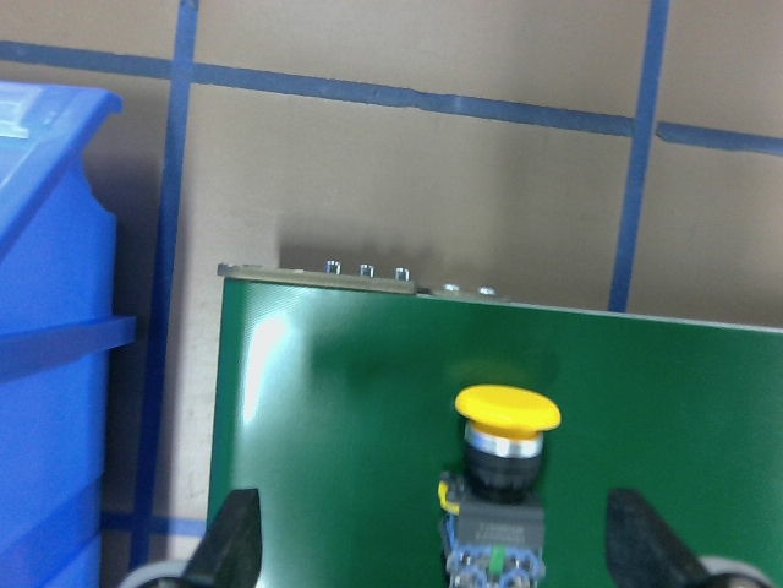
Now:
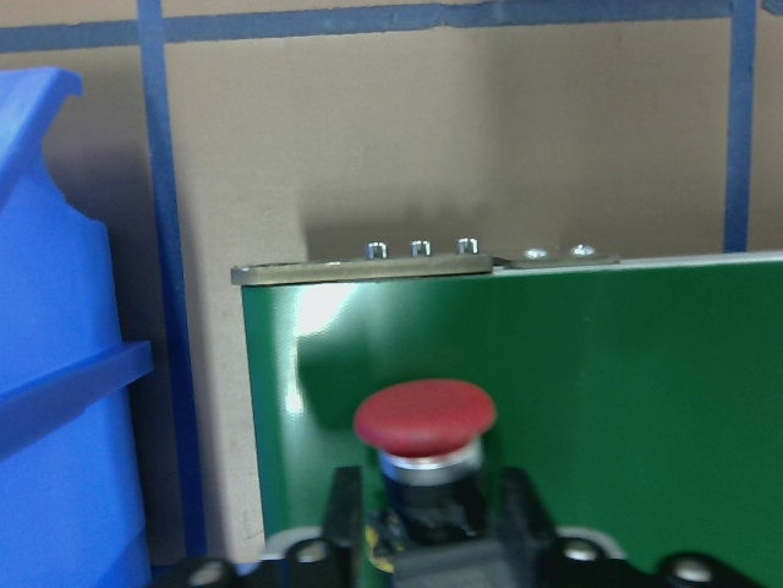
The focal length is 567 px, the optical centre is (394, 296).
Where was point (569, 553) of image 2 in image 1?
on the gripper
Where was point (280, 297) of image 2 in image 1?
[254, 290]
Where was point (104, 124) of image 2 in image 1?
[130, 136]
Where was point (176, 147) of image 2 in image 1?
[186, 164]
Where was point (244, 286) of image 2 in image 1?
[227, 278]
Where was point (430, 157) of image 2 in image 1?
[388, 205]
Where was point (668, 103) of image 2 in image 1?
[577, 193]
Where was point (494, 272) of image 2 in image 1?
[417, 295]
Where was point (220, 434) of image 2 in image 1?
[180, 405]
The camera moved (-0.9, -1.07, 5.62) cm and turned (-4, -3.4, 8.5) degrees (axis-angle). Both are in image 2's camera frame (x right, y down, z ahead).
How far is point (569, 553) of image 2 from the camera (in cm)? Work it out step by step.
Match in image 1: it moves with the camera, so can't triangulate
Depth: about 11.2 cm
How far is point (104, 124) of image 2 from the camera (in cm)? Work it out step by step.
Match in image 1: (130, 136)
Lens distortion: small
Corrected for the turn = (130, 136) rotated by (4, 3.4, -8.5) degrees = (142, 136)
Shift in x = 142 - 104 = 38 px
Pixels from centre = 142 - 394 = -252 px
Depth = (focal length * move right - pixels from centre * move ahead) / shift = (567 * (-0.9) - (-252) * 5.62) / 38 = (-510.3 - (-1416.24)) / 38 = 905.94 / 38 = 23.8 cm
